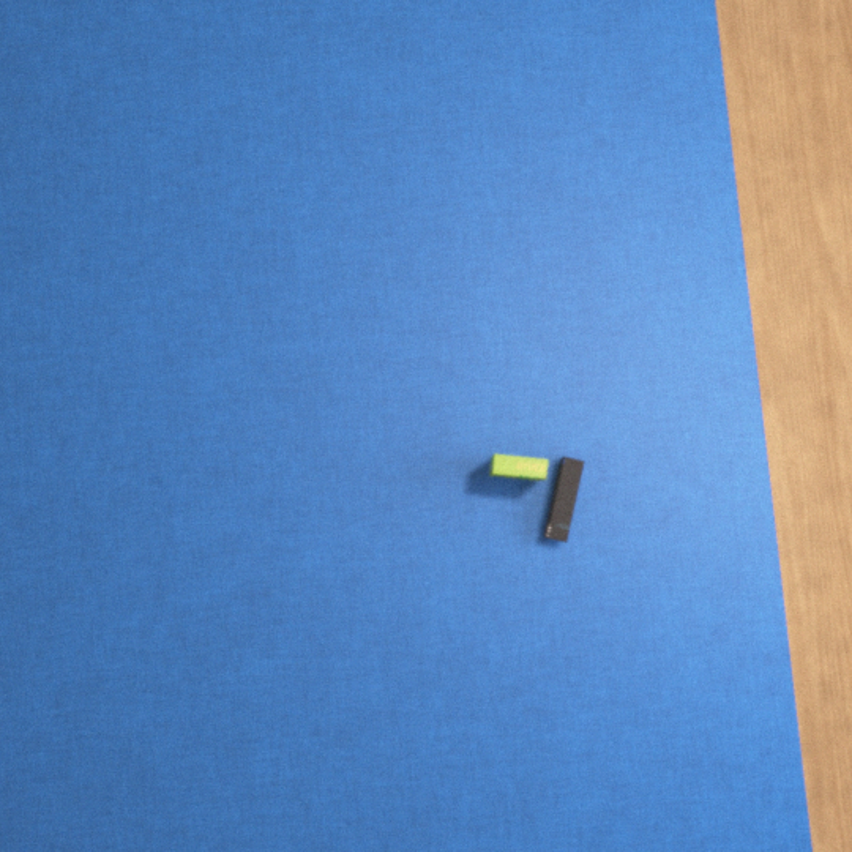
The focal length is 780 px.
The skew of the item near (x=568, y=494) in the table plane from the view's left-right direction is 77°.
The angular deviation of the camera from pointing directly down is 6°.
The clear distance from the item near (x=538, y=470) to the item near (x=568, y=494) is 1.4 cm.
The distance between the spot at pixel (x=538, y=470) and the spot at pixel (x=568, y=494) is 5.4 cm.
